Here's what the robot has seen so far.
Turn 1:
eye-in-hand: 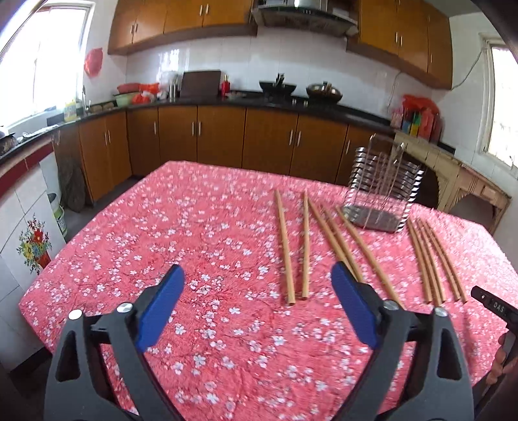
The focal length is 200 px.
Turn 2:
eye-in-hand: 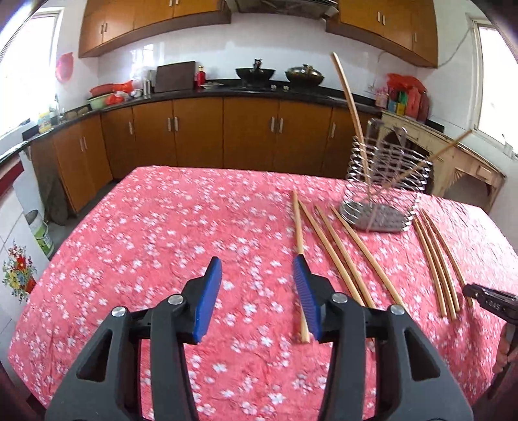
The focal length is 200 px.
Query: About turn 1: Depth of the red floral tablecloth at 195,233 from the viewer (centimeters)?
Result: 26.6
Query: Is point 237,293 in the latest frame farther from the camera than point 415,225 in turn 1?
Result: No
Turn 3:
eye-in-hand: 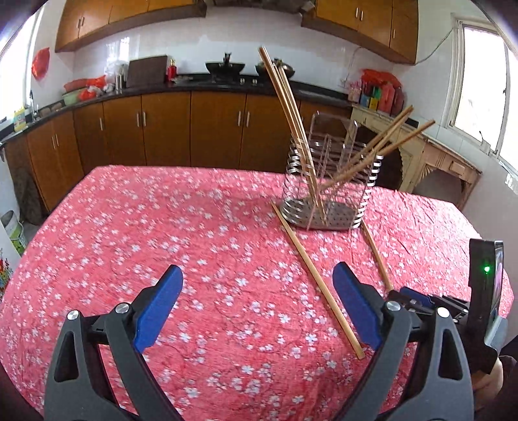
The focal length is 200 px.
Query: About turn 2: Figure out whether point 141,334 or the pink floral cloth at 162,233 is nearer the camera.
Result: point 141,334
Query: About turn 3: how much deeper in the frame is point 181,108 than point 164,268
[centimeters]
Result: 92.9
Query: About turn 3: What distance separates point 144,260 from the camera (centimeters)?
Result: 20.1
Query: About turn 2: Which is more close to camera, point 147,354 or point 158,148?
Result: point 147,354
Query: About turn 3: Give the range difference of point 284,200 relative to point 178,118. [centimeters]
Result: -84.3
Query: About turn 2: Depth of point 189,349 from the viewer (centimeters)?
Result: 12.9
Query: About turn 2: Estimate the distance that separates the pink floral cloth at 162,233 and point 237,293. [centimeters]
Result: 13.1
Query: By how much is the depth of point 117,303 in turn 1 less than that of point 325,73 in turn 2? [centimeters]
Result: 127.2
